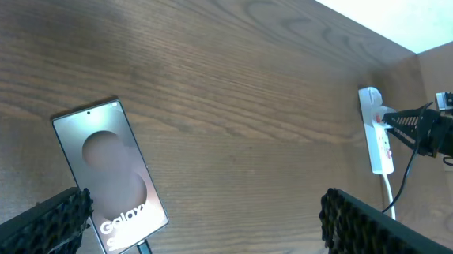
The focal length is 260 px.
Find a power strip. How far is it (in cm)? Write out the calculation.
Pixel: (374, 111)
Edges: (374, 87), (388, 173)
Size in pixels = √((388 − 374)² + (173 − 87)²) = 87 px
Physical size ≈ 20.3 cm
Distance = focal length × physical size ÷ size in pixels = 260 × 20.3 ÷ 87 = 60.7 cm
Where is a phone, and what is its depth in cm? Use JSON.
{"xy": [95, 134], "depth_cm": 28.7}
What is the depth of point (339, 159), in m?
0.534
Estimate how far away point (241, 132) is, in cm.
41.1
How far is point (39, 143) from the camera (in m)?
0.266
